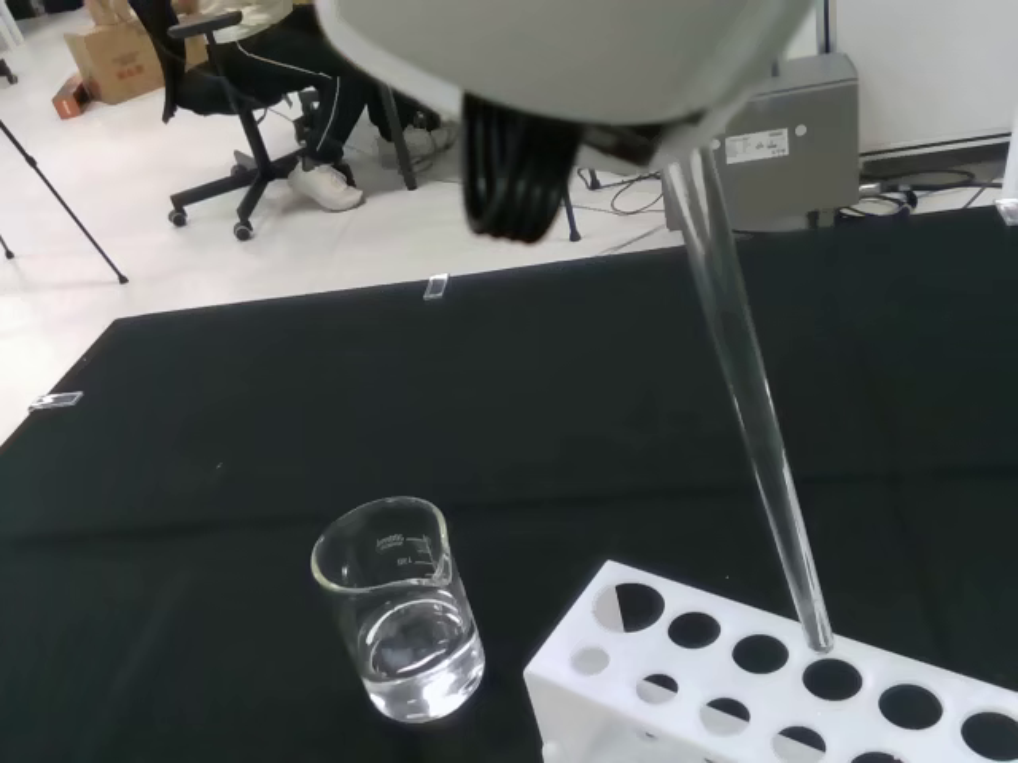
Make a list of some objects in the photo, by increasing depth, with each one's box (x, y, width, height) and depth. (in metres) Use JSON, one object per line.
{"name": "white test tube rack", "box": [525, 561, 493, 202], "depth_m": 0.391}
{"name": "glass beaker", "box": [312, 498, 173, 225], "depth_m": 0.520}
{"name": "gray metal box", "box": [711, 52, 148, 177], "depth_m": 2.275}
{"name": "cardboard box", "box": [185, 37, 23, 33], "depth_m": 3.219}
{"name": "black office chair", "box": [130, 0, 287, 242], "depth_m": 3.227}
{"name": "cardboard box", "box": [52, 73, 39, 46], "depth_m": 5.345}
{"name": "cardboard box", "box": [65, 21, 99, 84], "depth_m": 5.400}

